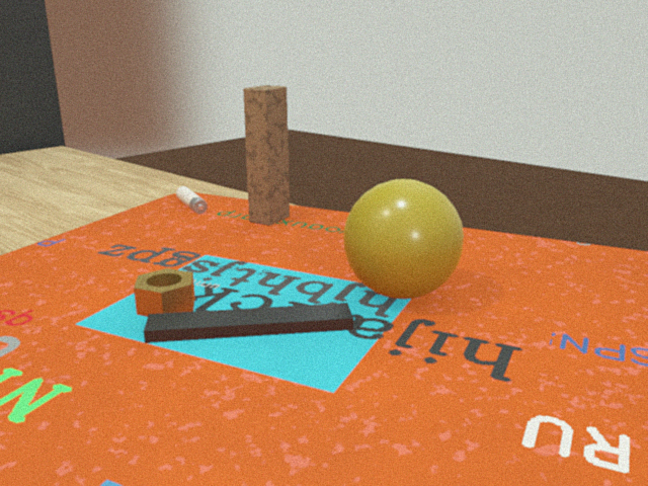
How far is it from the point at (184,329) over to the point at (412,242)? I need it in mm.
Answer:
103
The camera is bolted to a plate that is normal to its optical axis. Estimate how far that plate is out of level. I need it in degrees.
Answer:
71
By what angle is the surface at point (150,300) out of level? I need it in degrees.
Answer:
90
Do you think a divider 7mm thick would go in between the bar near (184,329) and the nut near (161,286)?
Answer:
No.
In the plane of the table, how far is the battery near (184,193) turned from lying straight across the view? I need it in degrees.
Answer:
62
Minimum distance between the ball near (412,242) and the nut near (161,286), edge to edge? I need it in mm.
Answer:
73
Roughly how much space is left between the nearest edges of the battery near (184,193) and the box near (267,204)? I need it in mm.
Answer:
39
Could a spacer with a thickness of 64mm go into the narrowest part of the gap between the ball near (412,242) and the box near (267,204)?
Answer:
Yes.
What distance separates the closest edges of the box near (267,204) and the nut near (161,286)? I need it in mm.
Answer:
116
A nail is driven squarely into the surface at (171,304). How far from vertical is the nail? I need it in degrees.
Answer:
90
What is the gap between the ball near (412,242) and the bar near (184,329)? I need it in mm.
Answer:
13
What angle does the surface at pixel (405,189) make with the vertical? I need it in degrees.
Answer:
72
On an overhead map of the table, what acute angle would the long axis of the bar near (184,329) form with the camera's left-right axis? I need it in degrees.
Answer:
7
